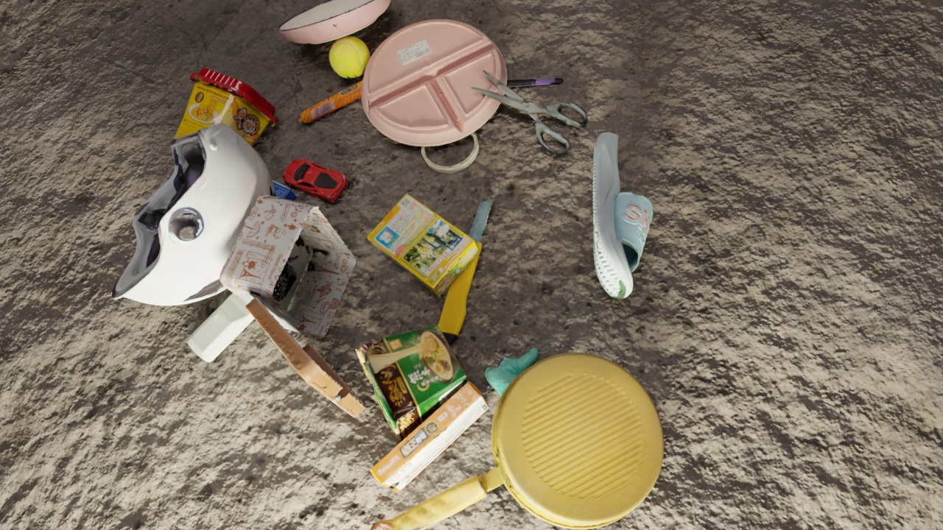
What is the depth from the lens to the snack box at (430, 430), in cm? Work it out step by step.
Opposite edges: (380, 483), (480, 393)
Physical size parallel to the image plane ~ 16.1 cm
Apparent size = sqrt((480 - 380)**2 + (483 - 393)**2) = 135 px
Focal length ~ 680 px
Depth = focal length * physical size / apparent size = 680 * 16.1 / 135 = 81.1 cm
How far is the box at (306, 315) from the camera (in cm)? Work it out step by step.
Opposite edges: (231, 253), (363, 411)
Physical size parallel to the image plane ~ 25.9 cm
Apparent size = sqrt((363 - 231)**2 + (411 - 253)**2) = 206 px
Depth = focal length * physical size / apparent size = 680 * 25.9 / 206 = 85.5 cm
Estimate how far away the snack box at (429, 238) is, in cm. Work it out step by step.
Opposite edges: (387, 213), (461, 272)
Physical size parallel to the image plane ~ 12.9 cm
Apparent size = sqrt((461 - 387)**2 + (272 - 213)**2) = 95 px
Depth = focal length * physical size / apparent size = 680 * 12.9 / 95 = 92.3 cm
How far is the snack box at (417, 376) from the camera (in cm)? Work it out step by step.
Opposite edges: (361, 345), (405, 437)
Physical size parallel to the image plane ~ 12.5 cm
Apparent size = sqrt((405 - 361)**2 + (437 - 345)**2) = 102 px
Depth = focal length * physical size / apparent size = 680 * 12.5 / 102 = 83.3 cm
